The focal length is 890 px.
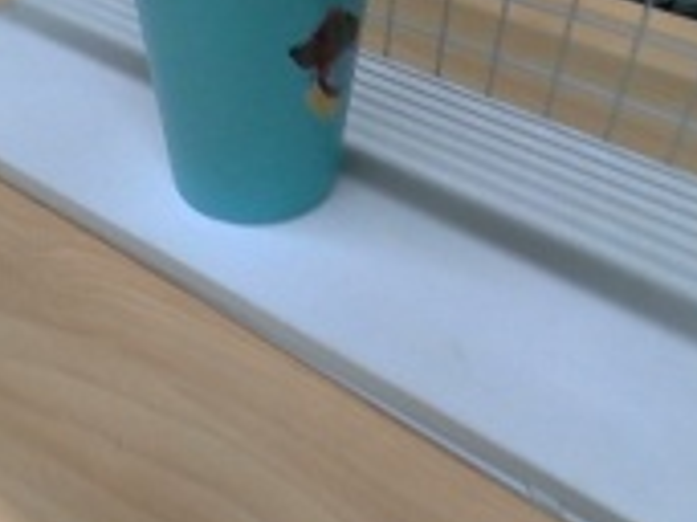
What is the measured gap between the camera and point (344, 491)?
25.2 cm

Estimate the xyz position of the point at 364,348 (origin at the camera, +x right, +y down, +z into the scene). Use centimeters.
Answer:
(0.5, 2.7, 27.3)

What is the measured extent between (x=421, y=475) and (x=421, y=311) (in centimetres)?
5.3

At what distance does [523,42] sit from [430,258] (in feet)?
0.625

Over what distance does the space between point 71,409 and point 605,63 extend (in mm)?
303

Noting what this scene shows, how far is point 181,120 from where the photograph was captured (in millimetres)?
288

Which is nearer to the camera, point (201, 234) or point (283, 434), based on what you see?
point (283, 434)

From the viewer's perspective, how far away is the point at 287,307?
284 millimetres

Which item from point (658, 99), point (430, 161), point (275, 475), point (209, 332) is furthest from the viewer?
point (658, 99)

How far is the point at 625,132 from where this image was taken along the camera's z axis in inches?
15.52

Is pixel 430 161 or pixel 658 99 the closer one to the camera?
pixel 430 161

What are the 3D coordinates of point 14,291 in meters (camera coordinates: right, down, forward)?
(-0.118, 0.011, 0.303)

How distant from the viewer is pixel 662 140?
390 mm

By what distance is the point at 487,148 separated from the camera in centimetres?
35.5

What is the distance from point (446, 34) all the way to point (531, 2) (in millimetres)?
63

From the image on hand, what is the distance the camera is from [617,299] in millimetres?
294

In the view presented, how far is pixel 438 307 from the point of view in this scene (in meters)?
0.287

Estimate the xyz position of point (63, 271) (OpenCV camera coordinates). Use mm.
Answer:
(-103, 4, 312)

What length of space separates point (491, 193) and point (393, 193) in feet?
0.118

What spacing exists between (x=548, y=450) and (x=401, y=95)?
0.183 metres

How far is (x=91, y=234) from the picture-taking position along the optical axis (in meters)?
0.327

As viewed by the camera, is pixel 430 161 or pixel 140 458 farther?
pixel 430 161

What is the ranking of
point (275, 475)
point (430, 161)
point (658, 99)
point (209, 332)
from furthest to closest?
point (658, 99), point (430, 161), point (209, 332), point (275, 475)
